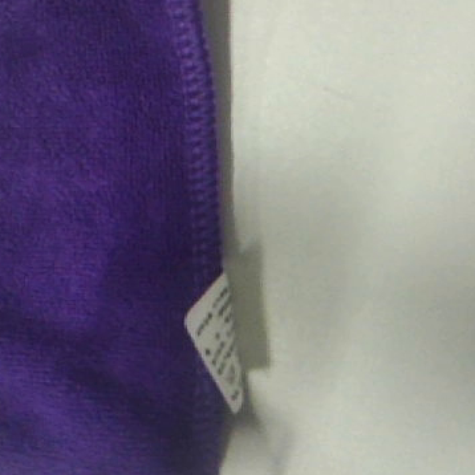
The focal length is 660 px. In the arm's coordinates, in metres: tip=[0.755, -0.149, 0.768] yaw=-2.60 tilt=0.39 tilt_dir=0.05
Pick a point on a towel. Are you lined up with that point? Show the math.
Towel: pixel (7, 208)
Going straight down, the gripper lands at: (263, 350)
Error right in the image ≈ -0.056 m
Error up in the image ≈ 0.025 m
Image right, in the arm's axes = (cos(yaw), sin(yaw)) = (cos(-2.60), sin(-2.60)) = (-0.857, -0.516)
Image up, in the arm's axes = (-sin(yaw), cos(yaw)) = (0.516, -0.857)
Move = error right × image right + error up × image up = -0.056 × (-0.857, -0.516) + 0.025 × (0.516, -0.857) = (0.061, 0.007) m
Target = tip + move = (0.755, -0.149) + (0.061, 0.007) = (0.816, -0.142) m
Length of the move = √(0.061² + 0.007²) = 0.061 m
Lined up (within 0.02 m)? 0.061 ≥ 0.02, so no
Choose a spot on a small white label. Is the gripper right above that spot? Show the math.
Small white label: pixel (222, 354)
Going straight down, the gripper lands at: (263, 350)
Error right in the image ≈ -0.006 m
Error up in the image ≈ 0.001 m
Image right, in the arm's axes = (cos(yaw), sin(yaw)) = (cos(-2.60), sin(-2.60)) = (-0.857, -0.516)
Image up, in the arm's axes = (-sin(yaw), cos(yaw)) = (0.516, -0.857)
Move = error right × image right + error up × image up = -0.006 × (-0.857, -0.516) + 0.001 × (0.516, -0.857) = (0.006, 0.002) m
Target = tip + move = (0.755, -0.149) + (0.006, 0.002) = (0.761, -0.147) m
Length of the move = √(0.006² + 0.002²) = 0.006 m
Lined up (within 0.02 m)? 0.006 < 0.02, so yes
